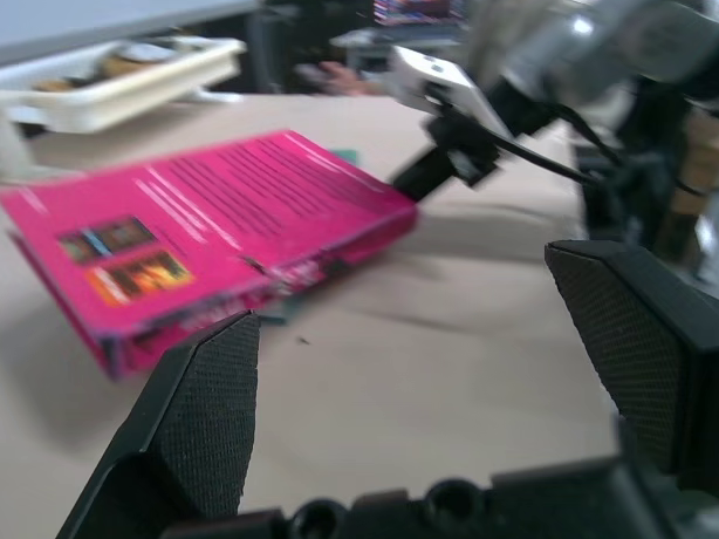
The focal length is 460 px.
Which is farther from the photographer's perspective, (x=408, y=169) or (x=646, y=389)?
(x=408, y=169)

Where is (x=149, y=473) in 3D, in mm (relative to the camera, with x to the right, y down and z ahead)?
(-29, 29, 64)

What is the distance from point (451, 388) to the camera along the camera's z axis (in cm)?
23.9

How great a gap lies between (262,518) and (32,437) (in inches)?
8.54

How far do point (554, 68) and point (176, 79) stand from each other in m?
0.504

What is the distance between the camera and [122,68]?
63.4 cm

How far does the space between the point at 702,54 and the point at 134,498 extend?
36.0cm

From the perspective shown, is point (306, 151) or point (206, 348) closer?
point (206, 348)

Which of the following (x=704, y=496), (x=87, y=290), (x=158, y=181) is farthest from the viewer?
(x=158, y=181)

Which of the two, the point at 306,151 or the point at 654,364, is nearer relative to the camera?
the point at 654,364

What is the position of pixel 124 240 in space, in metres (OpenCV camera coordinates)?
(-0.126, -0.015, 0.246)

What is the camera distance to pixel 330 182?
33.4 centimetres

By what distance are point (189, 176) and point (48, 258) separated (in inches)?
4.18

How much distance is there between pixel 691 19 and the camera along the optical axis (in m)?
0.269

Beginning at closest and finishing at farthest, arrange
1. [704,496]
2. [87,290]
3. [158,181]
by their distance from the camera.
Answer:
[704,496]
[87,290]
[158,181]

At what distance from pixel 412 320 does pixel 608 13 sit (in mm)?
219

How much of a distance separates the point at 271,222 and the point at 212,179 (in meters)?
0.059

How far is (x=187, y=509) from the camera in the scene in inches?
2.68

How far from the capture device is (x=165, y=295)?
0.220 meters

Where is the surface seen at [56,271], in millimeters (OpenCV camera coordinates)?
(-147, 1, 221)

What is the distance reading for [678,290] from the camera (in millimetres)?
71

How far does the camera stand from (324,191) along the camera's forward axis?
323 mm

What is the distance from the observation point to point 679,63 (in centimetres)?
28.2
